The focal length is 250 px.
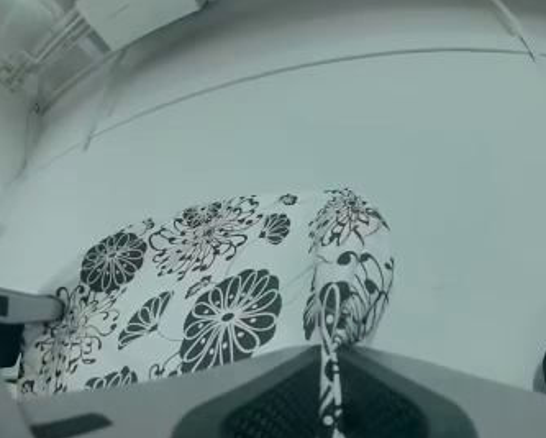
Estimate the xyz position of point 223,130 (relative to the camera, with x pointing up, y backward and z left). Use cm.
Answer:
(13.1, -37.0, 7.6)

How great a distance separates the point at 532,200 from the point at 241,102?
16.21 inches

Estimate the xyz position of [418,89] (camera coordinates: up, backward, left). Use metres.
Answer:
(0.178, -0.271, -0.185)

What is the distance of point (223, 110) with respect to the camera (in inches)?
15.41

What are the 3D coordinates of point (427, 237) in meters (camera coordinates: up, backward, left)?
(-0.016, -0.200, -0.142)

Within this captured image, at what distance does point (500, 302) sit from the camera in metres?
0.148

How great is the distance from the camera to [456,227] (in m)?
0.192

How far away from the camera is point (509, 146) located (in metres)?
0.195

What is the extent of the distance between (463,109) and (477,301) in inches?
9.24

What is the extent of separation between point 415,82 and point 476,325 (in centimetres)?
31.0

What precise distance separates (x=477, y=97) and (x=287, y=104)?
26.2 centimetres

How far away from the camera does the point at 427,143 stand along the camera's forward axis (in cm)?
23.8

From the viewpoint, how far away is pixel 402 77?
289mm

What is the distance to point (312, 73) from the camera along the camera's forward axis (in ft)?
1.166

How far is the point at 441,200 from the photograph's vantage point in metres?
0.208

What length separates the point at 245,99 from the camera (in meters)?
0.383

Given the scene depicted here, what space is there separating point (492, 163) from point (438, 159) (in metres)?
0.063
